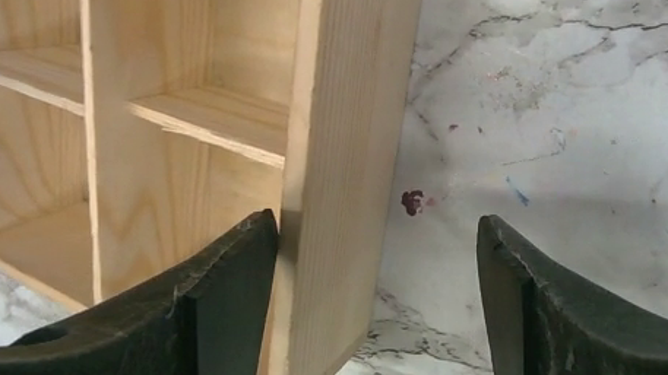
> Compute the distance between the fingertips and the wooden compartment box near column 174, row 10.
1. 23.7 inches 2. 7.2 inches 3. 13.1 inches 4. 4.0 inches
4
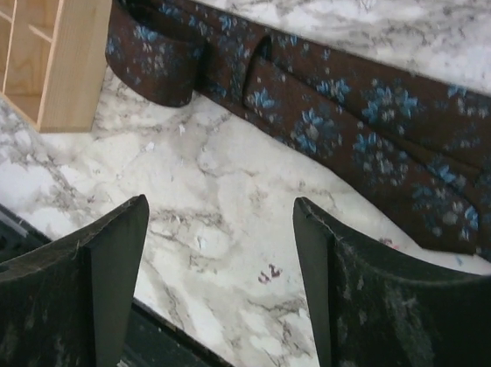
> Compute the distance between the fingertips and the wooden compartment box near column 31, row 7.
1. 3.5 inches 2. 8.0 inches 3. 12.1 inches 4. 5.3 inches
3
